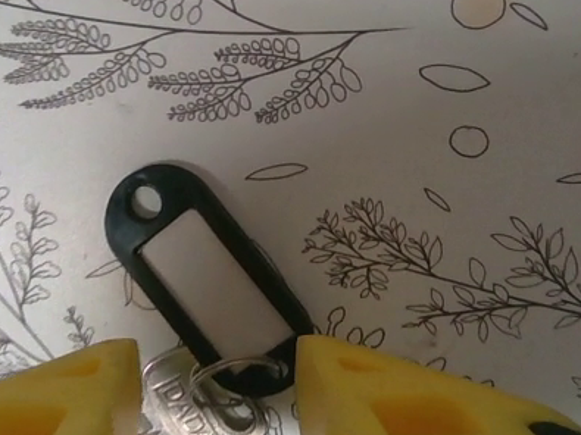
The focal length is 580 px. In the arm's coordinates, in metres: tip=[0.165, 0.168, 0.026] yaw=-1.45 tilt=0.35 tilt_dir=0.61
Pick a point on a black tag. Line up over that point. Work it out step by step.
Black tag: at (208, 271)
Where the gripper would land: (231, 324)
Error right in the image ≈ -0.005 m
Error up in the image ≈ 0.011 m
Image right, in the arm's axes = (cos(yaw), sin(yaw)) = (cos(-1.45), sin(-1.45)) = (0.121, -0.993)
Image up, in the arm's axes = (-sin(yaw), cos(yaw)) = (0.993, 0.121)
Move = error right * image right + error up * image up = -0.005 * (0.121, -0.993) + 0.011 * (0.993, 0.121) = (0.010, 0.006) m
New position = tip + move = (0.165, 0.168) + (0.010, 0.006) = (0.175, 0.174) m
Distance to move = sqrt(0.010^2 + 0.006^2) = 0.012 m
Lined up to begin with (within 0.02 m)? 0.012 < 0.02, so yes
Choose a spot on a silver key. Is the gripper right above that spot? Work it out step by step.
Silver key: at (200, 423)
Where the gripper would land: (231, 324)
Error right in the image ≈ -0.007 m
Error up in the image ≈ -0.022 m
Image right, in the arm's axes = (cos(yaw), sin(yaw)) = (cos(-1.45), sin(-1.45)) = (0.121, -0.993)
Image up, in the arm's axes = (-sin(yaw), cos(yaw)) = (0.993, 0.121)
Move = error right * image right + error up * image up = -0.007 * (0.121, -0.993) + (-0.022) * (0.993, 0.121) = (-0.023, 0.004) m
New position = tip + move = (0.165, 0.168) + (-0.023, 0.004) = (0.142, 0.172) m
Distance to move = sqrt((-0.023)^2 + 0.004^2) = 0.023 m
Lined up (within 0.02 m)? 0.023 >= 0.02, so no
